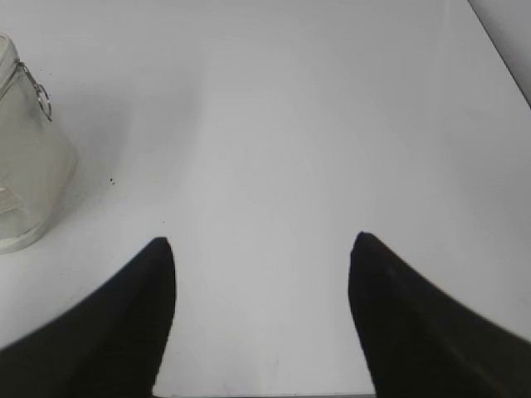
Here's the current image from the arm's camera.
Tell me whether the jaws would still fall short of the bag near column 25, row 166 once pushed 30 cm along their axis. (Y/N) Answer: N.
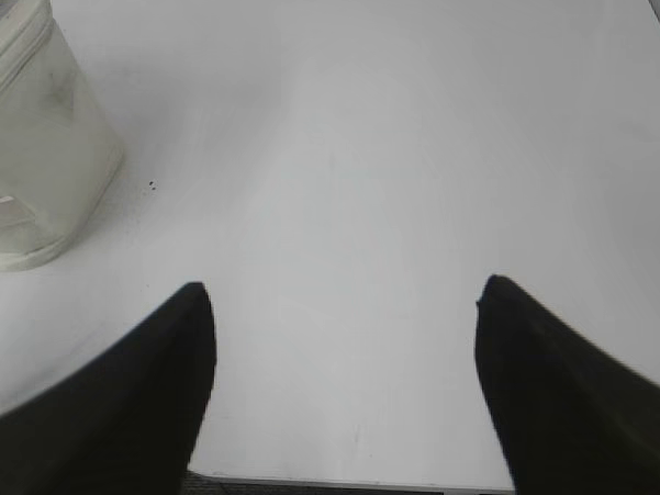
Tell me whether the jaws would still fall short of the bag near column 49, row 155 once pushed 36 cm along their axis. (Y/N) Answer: N.
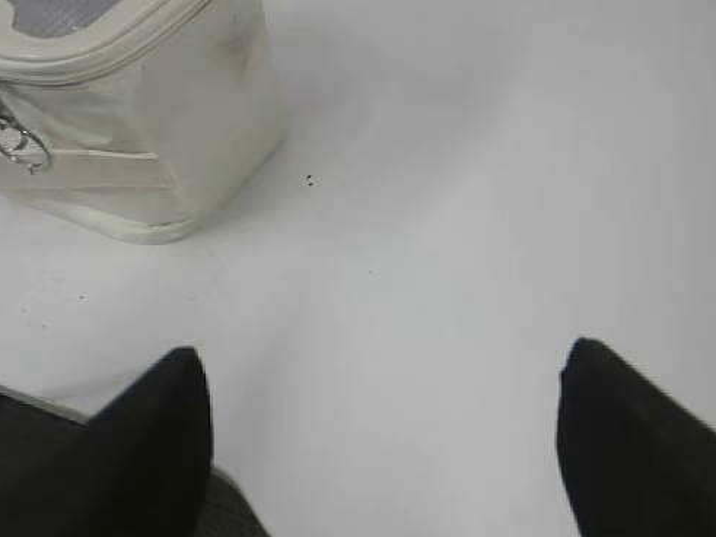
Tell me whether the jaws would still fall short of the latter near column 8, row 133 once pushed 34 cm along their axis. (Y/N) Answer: N.
